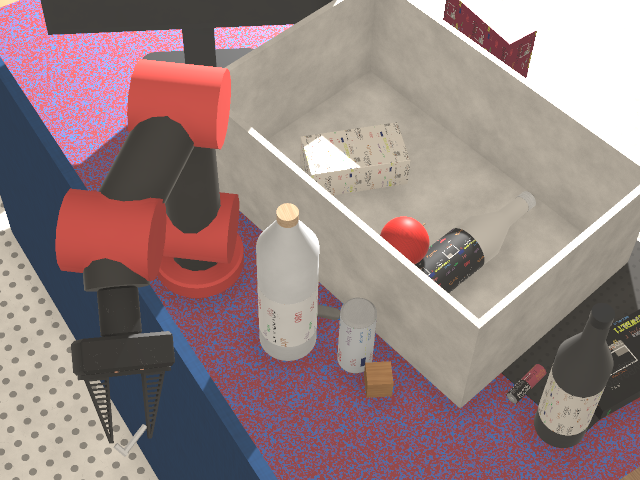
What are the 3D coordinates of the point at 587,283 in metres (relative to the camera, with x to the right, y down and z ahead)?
(0.414, 0.067, 1.815)

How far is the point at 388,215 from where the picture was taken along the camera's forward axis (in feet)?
6.413

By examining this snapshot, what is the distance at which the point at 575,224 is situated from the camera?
194.3cm

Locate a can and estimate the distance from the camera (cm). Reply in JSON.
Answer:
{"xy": [356, 334], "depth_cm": 168.5}

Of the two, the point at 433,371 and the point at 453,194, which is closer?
the point at 433,371

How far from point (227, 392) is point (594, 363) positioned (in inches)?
21.48

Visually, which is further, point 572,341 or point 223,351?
point 223,351

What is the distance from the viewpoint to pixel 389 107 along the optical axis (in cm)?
210.2

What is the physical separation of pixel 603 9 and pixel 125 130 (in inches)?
66.34

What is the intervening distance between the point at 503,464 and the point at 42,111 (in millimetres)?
1017

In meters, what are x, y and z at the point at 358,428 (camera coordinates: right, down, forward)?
(0.056, 0.276, 1.722)

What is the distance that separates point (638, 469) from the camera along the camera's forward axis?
1.162 metres

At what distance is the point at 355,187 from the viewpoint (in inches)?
77.67

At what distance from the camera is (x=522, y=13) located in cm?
322.1

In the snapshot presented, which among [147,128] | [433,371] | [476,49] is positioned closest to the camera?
[147,128]

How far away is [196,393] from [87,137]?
2.002 ft

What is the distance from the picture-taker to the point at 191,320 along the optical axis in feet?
5.998

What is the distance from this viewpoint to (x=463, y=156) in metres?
2.036
